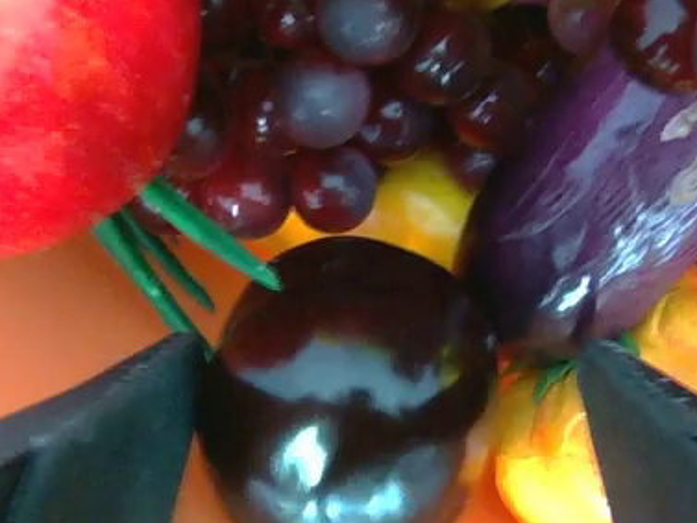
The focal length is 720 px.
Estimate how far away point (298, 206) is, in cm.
16.2
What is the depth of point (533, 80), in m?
0.165
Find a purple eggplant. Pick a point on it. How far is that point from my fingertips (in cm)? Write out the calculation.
Where the fingertips would meet: pixel (392, 349), depth ~ 14.9 cm
Purple eggplant: pixel (623, 185), depth ~ 12.9 cm
Forward = object depth - fingertip depth = 12.9 - 14.9 = -2.0 cm
Right of the fingertips ~ 4.2 cm
Down from the fingertips ~ -3.2 cm
Straight-line distance = sqrt(forward**2 + right**2 + down**2) = sqrt((-2.0)**2 + 4.2**2 + (-3.2)**2) = 5.6 cm
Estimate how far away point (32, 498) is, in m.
0.082
